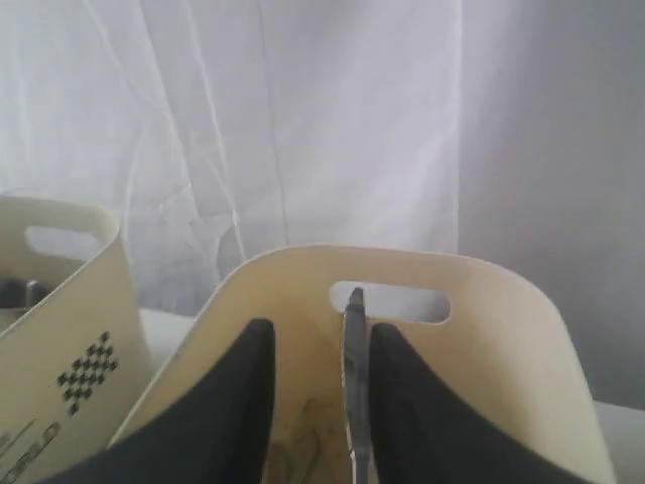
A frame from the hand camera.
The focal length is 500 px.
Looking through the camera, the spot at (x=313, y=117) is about 41.1 cm away.
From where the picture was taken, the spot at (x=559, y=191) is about 36.7 cm away.
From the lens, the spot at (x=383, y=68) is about 37.0 cm away.
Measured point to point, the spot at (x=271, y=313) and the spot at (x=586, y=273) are 25.0 cm apart.
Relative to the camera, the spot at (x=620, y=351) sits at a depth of 41.5 cm.
